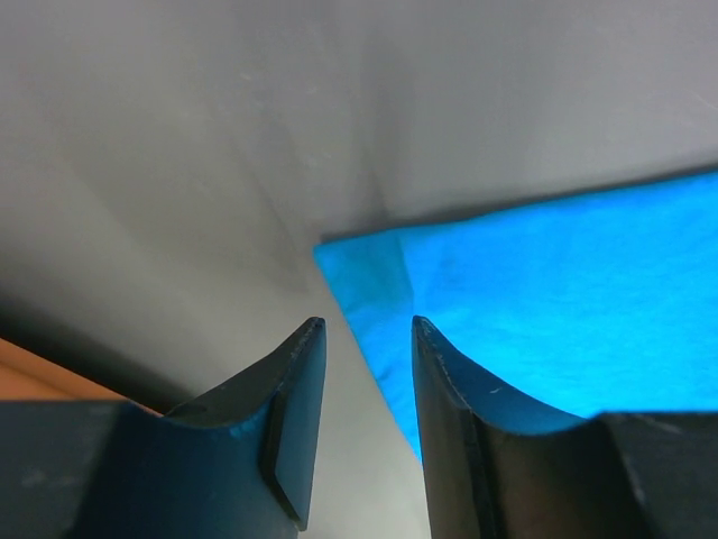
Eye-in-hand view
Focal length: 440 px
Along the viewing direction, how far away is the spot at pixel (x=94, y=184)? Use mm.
about 143mm
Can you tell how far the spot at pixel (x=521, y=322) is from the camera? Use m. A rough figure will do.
about 0.16m
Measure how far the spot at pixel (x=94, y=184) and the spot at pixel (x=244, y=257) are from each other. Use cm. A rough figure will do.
about 5cm
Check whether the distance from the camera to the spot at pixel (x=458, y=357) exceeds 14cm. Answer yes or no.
no
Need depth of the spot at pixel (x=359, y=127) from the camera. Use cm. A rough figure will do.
about 12cm
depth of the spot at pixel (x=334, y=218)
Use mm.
about 139mm
